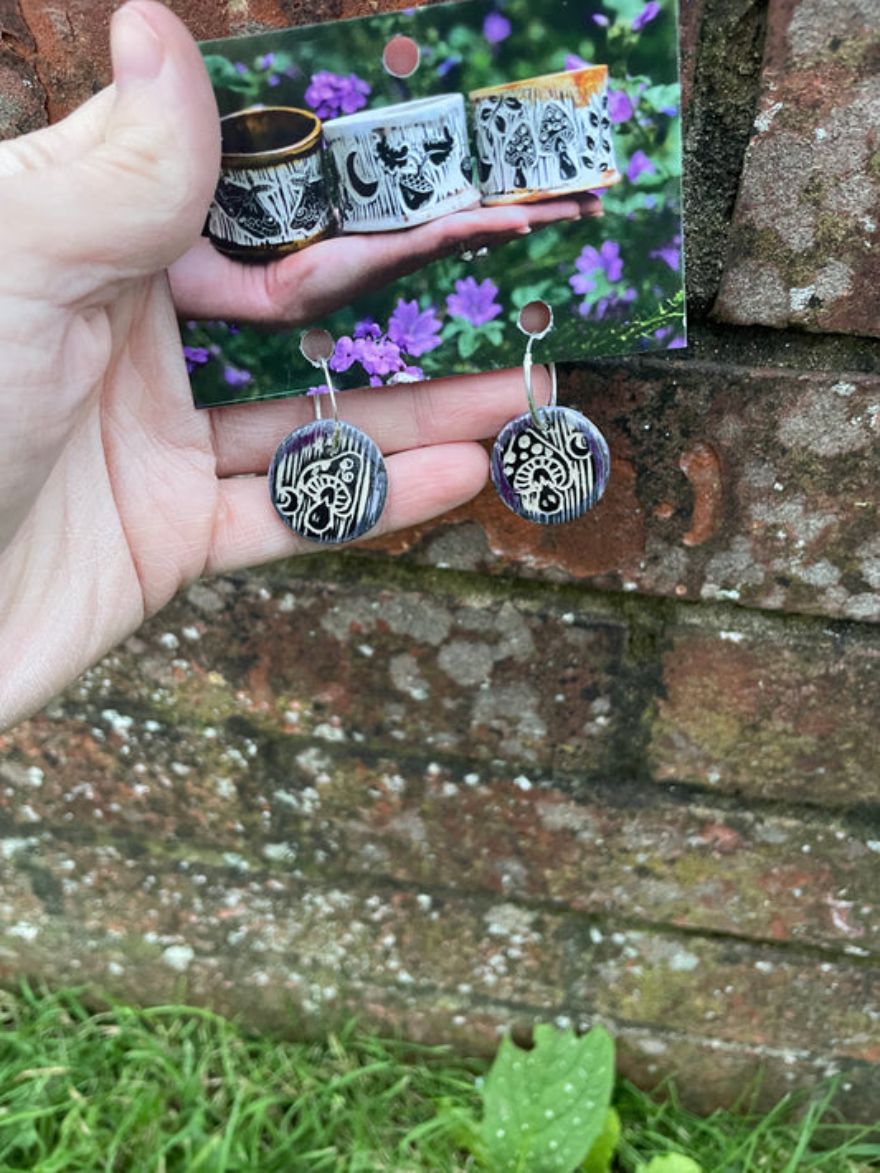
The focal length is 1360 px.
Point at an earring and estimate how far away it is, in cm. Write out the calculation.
Pixel: (548, 447)
Opposite edges: (532, 302), (555, 523)
Size in pixels = sqrt((555 - 532)^2 + (523 - 302)^2) = 222 px
Physical size ≈ 4.0 cm
Depth = focal length * physical size / size in pixels = 1360 * 4.0 / 222 = 24.5 cm
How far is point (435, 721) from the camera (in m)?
0.301
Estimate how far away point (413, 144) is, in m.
0.223
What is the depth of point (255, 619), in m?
0.294
